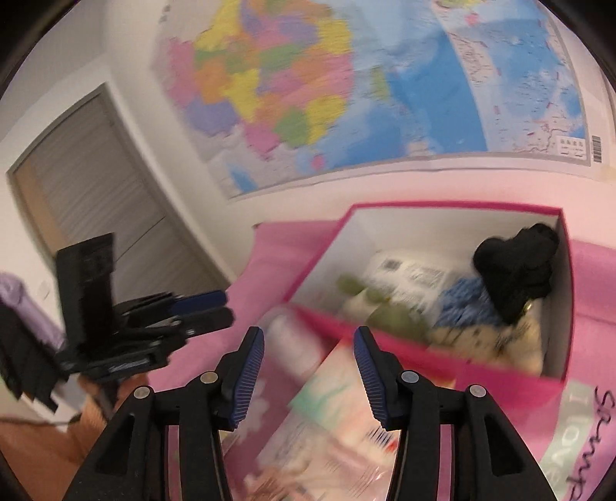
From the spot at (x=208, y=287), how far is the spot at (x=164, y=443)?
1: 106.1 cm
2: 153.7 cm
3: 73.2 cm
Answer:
2: 153.7 cm
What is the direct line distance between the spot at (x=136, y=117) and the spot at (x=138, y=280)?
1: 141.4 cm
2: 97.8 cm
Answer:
2: 97.8 cm
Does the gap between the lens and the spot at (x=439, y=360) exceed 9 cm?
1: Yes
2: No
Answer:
1: Yes
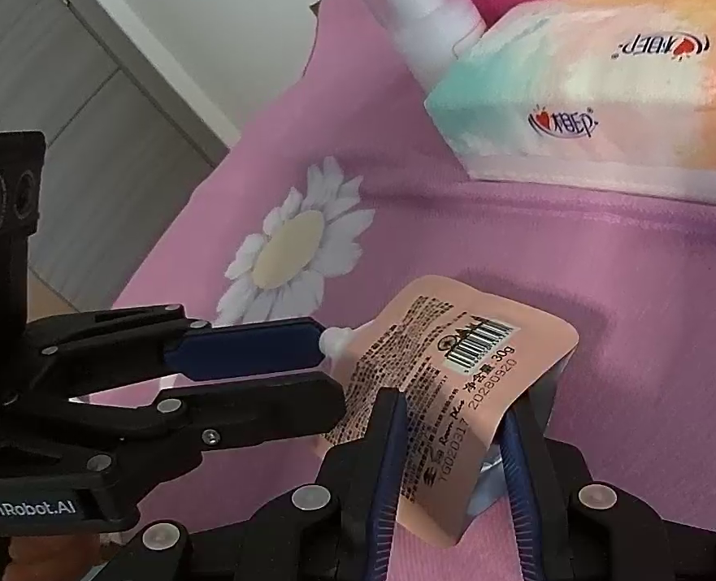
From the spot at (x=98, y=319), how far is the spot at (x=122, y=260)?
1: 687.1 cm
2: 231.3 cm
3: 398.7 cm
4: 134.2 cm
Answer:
4: 134.2 cm
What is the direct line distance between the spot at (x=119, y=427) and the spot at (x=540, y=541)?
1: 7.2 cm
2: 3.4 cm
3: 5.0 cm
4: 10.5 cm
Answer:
4: 10.5 cm
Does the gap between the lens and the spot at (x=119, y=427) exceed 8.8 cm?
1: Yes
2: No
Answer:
1: Yes
